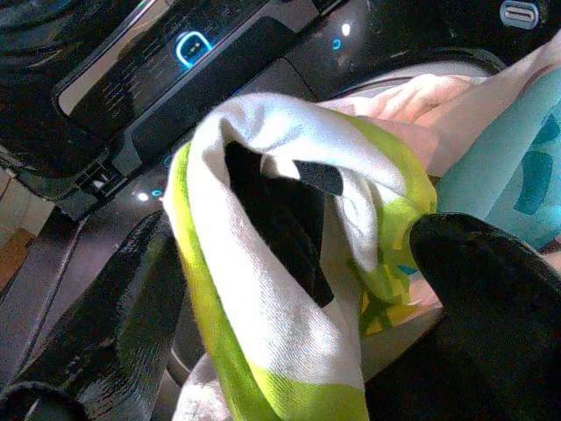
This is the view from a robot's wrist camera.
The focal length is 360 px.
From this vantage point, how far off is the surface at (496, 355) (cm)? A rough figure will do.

7 cm

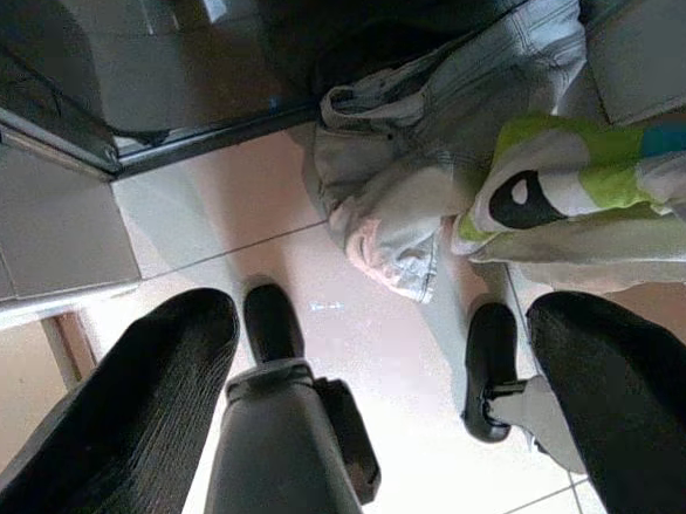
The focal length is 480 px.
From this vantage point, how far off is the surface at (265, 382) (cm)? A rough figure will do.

32 cm

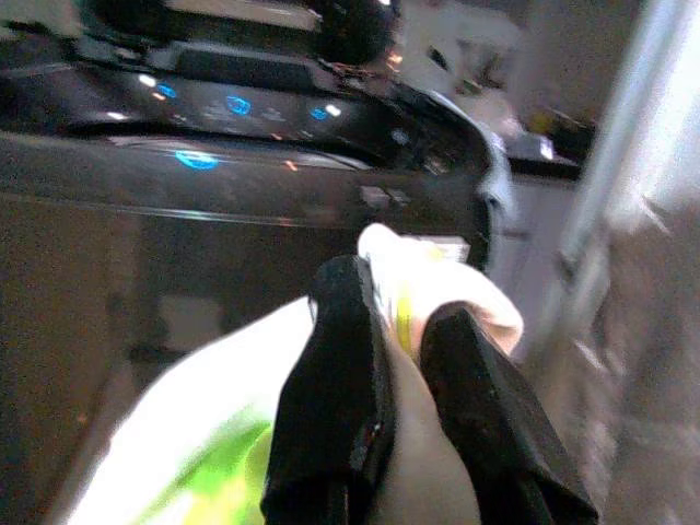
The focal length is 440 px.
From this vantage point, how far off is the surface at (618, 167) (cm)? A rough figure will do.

36 cm

